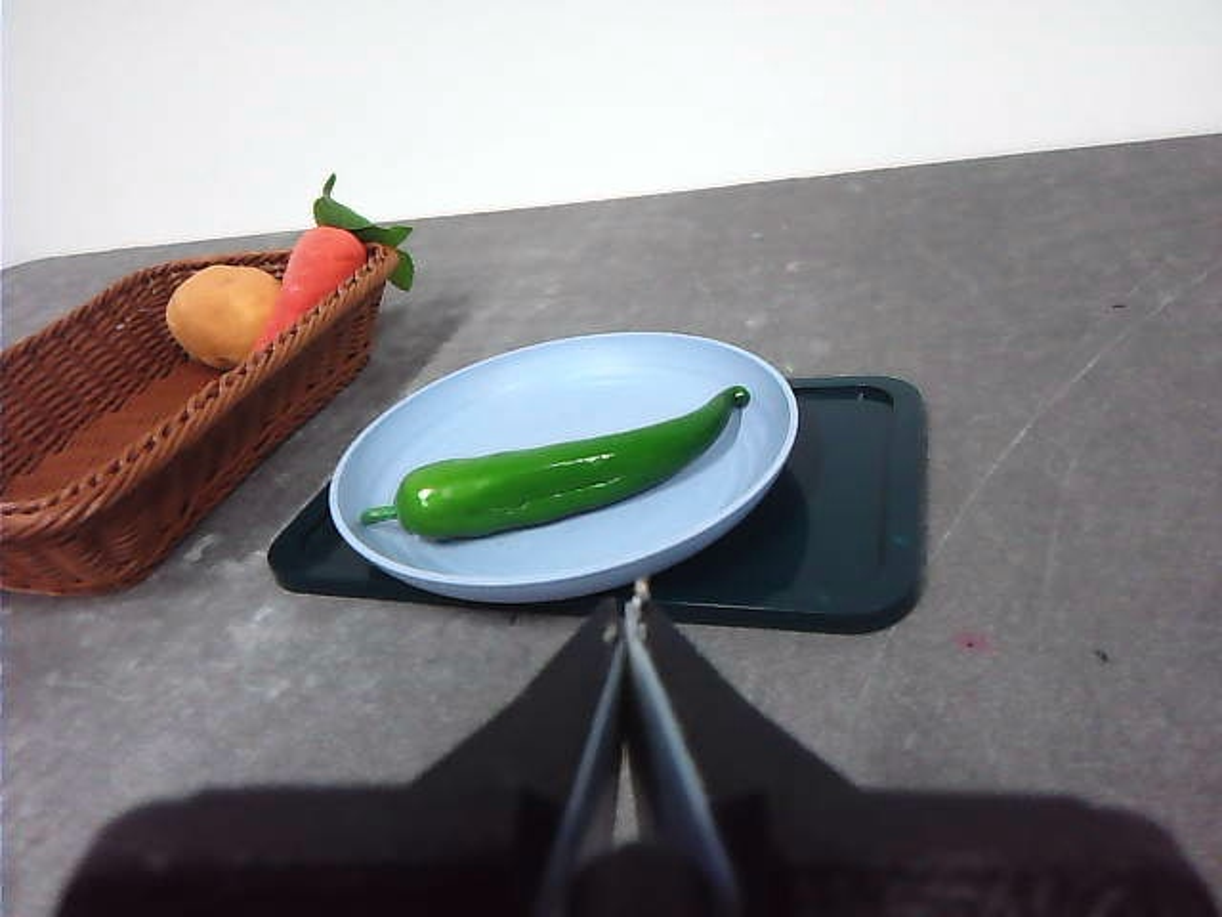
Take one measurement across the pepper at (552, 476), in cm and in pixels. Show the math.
Physical size ≈ 15.0 cm
Edge pixels: (372, 523), (718, 434)
Size in the image = √((718 − 372)² + (523 − 434)²) = 357 px
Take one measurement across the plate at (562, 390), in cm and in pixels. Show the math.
Physical size ≈ 18.6 cm
Edge pixels: (336, 526), (797, 410)
Size in the image = √((797 − 336)² + (526 − 410)²) = 475 px
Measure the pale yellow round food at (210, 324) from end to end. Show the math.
Physical size ≈ 6.1 cm
Edge pixels: (194, 358), (239, 268)
Size in the image = √((239 − 194)² + (358 − 268)²) = 101 px
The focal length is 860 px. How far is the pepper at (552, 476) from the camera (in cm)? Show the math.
Distance = focal length × physical size / size in the image = 860 × 15.0 / 357 = 36.1 cm
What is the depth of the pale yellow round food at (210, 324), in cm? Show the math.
Distance = focal length × physical size / size in the image = 860 × 6.1 / 101 = 51.9 cm
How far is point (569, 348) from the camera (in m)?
0.447
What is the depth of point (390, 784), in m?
0.275
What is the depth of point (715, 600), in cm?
30.1
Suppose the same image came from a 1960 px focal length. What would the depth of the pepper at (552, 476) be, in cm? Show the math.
Distance = focal length × physical size / size in the image = 1960 × 15.0 / 357 = 82.4 cm
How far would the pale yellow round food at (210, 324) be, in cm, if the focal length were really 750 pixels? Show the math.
Distance = focal length × physical size / size in the image = 750 × 6.1 / 101 = 45.3 cm
